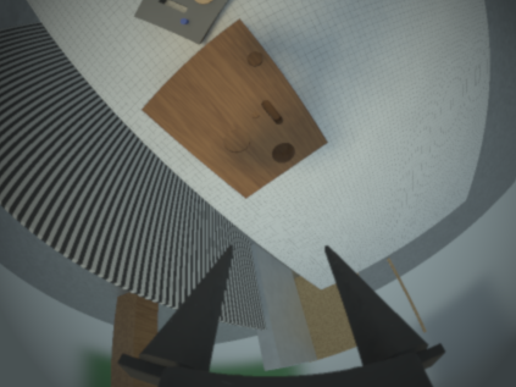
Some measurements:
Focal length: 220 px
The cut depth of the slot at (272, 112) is 0.02 m.
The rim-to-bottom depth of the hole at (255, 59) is 0.01 m.
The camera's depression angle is 47°.
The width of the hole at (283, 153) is 0.04 m.
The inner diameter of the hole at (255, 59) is 0.02 m.
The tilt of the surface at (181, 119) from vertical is 90°.
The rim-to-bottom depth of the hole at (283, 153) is 0.03 m.
